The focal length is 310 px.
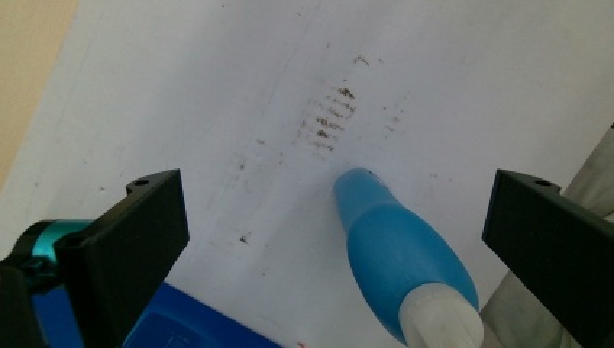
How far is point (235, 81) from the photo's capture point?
303mm

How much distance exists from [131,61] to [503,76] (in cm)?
35.8

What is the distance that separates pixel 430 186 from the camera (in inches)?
12.29

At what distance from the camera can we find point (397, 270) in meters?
0.150

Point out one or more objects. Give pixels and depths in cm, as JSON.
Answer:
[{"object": "bottle", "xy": [401, 261], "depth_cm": 15.1}]

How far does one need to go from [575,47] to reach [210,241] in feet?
1.310

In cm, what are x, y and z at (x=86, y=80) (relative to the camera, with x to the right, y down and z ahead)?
(-21.7, -9.1, 30.7)

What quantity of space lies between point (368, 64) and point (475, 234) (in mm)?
202

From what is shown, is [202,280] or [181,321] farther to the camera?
[202,280]

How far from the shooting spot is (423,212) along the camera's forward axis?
31.6 cm

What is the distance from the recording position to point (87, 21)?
0.299 metres

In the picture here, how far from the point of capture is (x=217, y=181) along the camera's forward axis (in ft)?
1.041

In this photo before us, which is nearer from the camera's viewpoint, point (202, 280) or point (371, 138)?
point (371, 138)

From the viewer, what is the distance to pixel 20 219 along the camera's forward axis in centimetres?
33.0

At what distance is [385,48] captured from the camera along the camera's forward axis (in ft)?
0.967

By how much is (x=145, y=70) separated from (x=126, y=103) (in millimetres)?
38

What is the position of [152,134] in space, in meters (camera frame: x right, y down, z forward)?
(-0.153, -0.039, 0.312)
